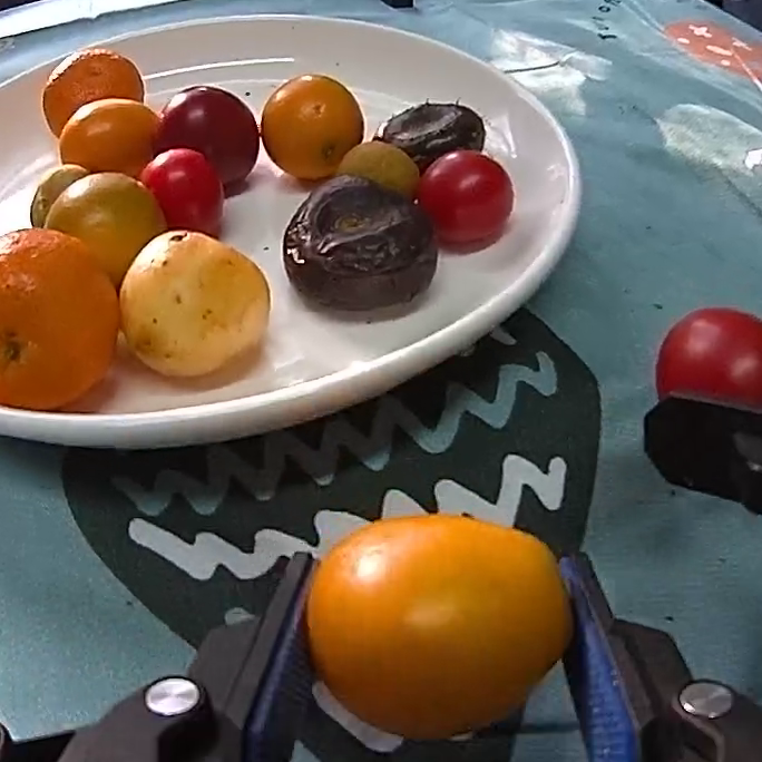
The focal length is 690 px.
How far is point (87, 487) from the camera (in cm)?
15.5
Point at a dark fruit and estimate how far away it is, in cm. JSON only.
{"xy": [359, 247], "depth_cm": 18.4}
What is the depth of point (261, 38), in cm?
29.3
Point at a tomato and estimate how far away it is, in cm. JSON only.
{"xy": [717, 353], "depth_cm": 12.1}
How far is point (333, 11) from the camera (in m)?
0.398
